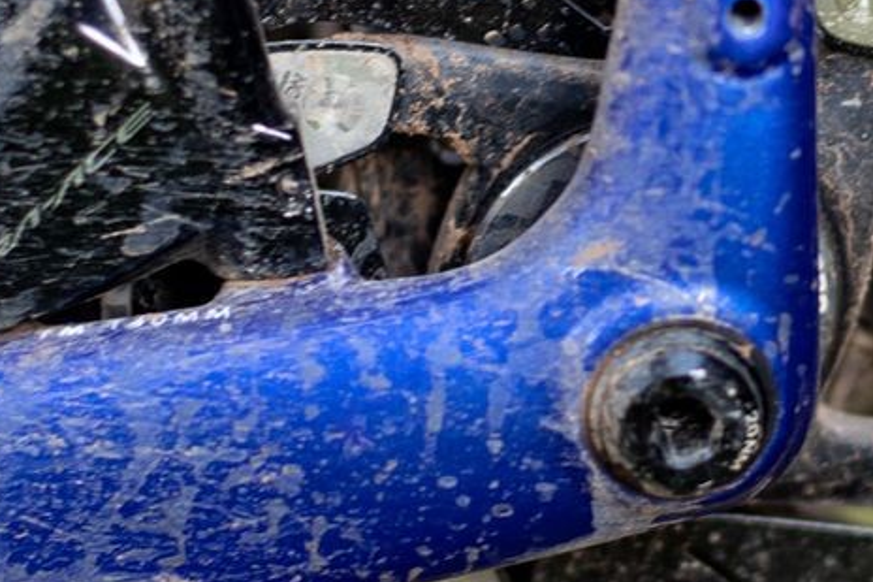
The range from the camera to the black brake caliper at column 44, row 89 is 16 inches.
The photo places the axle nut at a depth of 17 inches.
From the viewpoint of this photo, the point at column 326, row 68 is 17 inches away.
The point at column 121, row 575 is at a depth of 17 inches.
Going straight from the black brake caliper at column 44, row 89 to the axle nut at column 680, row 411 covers 3 inches.
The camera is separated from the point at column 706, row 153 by 16 inches.
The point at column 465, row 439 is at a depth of 17 inches.
